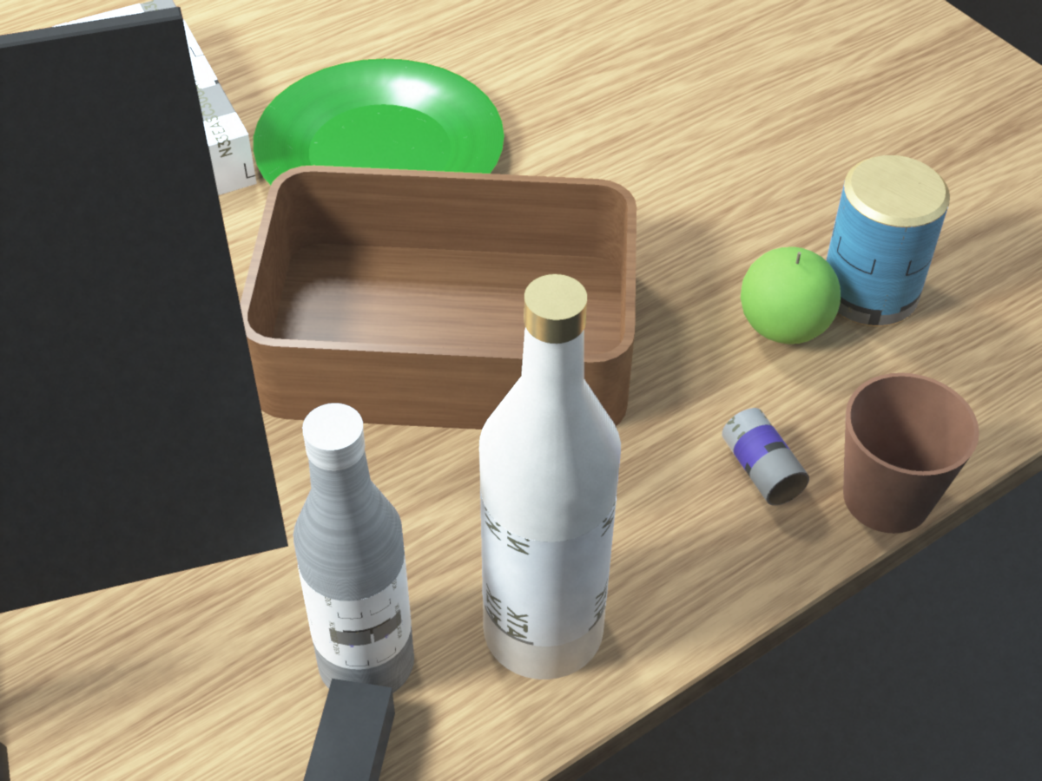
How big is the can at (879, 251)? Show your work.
True size ≈ 12.6 cm
Edge pixels: (859, 323), (906, 157)
Size in pixels = √((906 − 859)² + (323 − 157)²) = 173 px
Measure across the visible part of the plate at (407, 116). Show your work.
True size ≈ 20.0 cm
Edge pixels: (256, 125), (497, 112)
Size in pixels = √((497 − 256)² + (125 − 112)²) = 241 px
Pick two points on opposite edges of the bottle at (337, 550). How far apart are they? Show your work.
True size ≈ 5.8 cm
Edge pixels: (296, 554), (403, 544)
Size in pixels = √((403 − 296)² + (554 − 544)²) = 107 px
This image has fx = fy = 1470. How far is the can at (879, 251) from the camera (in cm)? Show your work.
Depth = focal length × true size ÷ size in pixels = 1470 × 12.6 ÷ 173 = 107.1 cm
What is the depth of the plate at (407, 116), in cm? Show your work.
Depth = focal length × true size ÷ size in pixels = 1470 × 20.0 ÷ 241 = 122.0 cm
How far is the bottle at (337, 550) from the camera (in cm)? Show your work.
Depth = focal length × true size ÷ size in pixels = 1470 × 5.8 ÷ 107 = 79.7 cm
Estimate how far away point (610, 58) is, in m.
1.309
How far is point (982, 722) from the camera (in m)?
1.642
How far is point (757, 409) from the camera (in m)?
1.010
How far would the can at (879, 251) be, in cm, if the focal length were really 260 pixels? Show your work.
Depth = focal length × true size ÷ size in pixels = 260 × 12.6 ÷ 173 = 18.9 cm
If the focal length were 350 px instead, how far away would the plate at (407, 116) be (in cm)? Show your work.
Depth = focal length × true size ÷ size in pixels = 350 × 20.0 ÷ 241 = 29.0 cm
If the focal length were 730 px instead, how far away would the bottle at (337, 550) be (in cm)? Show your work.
Depth = focal length × true size ÷ size in pixels = 730 × 5.8 ÷ 107 = 39.6 cm
